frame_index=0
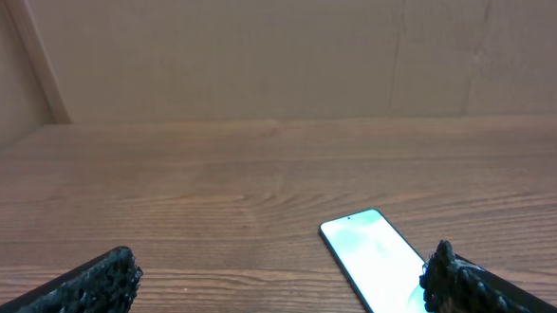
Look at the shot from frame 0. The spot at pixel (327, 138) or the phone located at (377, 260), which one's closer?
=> phone located at (377, 260)
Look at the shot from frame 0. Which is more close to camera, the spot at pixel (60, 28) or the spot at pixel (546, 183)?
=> spot at pixel (546, 183)
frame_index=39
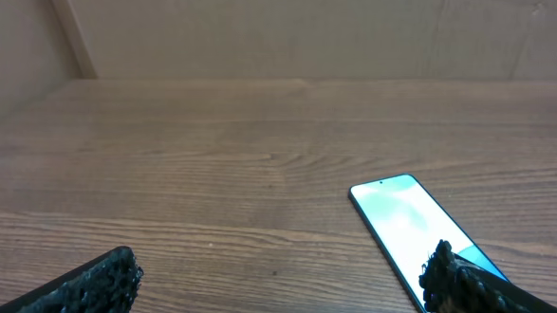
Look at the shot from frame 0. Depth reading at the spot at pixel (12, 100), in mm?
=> 604
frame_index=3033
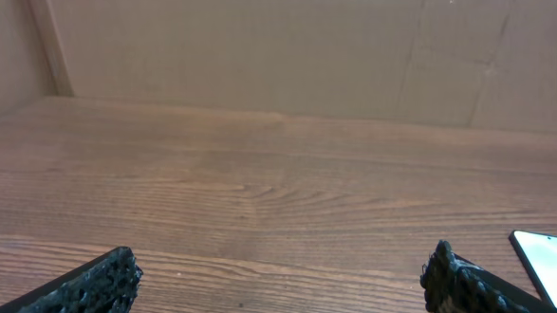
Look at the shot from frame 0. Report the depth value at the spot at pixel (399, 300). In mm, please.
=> 255
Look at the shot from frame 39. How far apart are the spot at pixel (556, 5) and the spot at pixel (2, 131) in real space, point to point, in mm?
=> 896
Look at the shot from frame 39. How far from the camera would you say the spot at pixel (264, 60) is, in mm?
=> 585
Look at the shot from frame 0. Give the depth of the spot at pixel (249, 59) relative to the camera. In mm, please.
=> 573
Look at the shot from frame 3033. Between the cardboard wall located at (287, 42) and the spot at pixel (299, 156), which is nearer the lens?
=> spot at pixel (299, 156)
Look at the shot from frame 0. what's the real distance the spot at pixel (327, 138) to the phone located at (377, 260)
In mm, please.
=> 281
